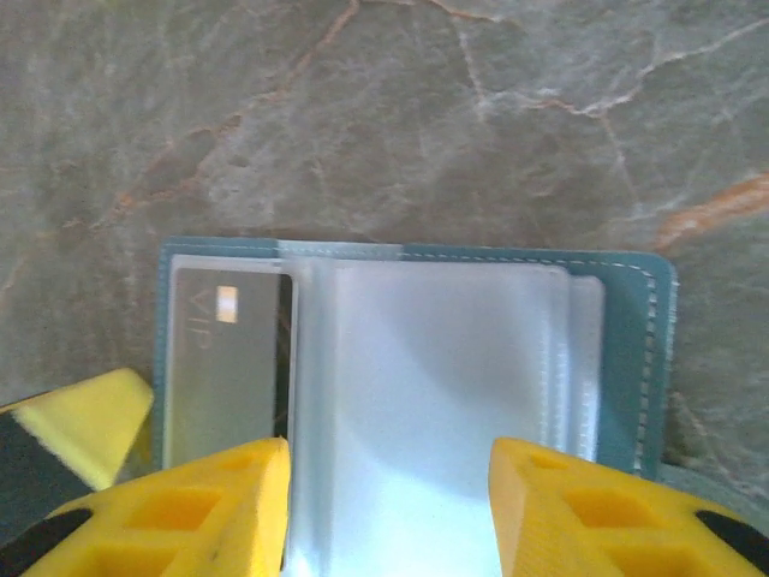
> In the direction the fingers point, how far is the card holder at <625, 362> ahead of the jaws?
Approx. 1.0cm.
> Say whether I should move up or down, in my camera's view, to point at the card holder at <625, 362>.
Up.
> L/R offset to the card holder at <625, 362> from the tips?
Right by 4.8cm.
